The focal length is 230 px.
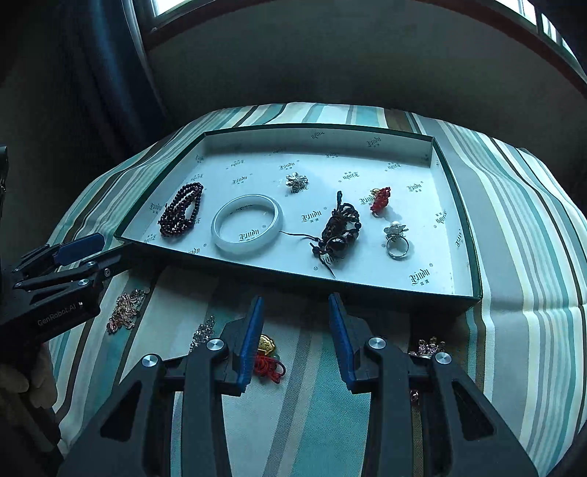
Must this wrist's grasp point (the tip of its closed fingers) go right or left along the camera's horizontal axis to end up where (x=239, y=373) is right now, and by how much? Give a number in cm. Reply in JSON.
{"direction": "left", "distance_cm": 1.9}

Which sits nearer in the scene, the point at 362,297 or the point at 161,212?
the point at 362,297

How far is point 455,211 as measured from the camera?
0.160m

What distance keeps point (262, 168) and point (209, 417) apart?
0.264 m

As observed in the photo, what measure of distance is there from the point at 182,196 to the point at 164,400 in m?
0.238

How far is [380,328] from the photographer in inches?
5.44

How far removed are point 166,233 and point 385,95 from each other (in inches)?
27.65

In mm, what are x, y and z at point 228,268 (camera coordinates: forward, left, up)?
(150, 47, -15)

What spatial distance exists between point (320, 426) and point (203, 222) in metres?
0.211

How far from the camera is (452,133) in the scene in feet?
1.065

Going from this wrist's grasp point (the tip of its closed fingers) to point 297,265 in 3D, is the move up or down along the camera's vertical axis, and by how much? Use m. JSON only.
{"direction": "up", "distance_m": 0.021}

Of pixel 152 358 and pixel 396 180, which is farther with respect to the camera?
pixel 396 180

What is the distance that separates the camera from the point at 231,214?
223 millimetres

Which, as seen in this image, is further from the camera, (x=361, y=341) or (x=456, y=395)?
(x=361, y=341)

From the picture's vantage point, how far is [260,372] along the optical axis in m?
0.124

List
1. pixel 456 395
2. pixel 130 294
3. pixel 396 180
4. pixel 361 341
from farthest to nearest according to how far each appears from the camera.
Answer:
pixel 396 180, pixel 130 294, pixel 361 341, pixel 456 395

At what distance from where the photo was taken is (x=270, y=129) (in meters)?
0.273

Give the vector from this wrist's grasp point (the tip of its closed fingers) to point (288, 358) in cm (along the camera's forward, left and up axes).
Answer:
(0.7, 0.6, -3.8)

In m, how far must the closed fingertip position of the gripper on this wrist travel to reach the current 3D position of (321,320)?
0.030

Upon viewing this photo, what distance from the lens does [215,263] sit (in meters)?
0.151

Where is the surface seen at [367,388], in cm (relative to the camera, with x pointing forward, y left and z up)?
(6.1, -2.4, -4.7)

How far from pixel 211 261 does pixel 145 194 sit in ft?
0.529

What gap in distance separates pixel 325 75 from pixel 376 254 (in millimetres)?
654

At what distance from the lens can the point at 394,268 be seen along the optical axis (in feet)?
0.535

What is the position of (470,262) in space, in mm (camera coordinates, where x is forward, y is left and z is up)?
(126, -126, -12)

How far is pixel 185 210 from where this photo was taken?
22.5 centimetres

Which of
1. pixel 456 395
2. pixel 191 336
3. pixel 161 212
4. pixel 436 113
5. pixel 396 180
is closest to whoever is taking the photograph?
pixel 456 395
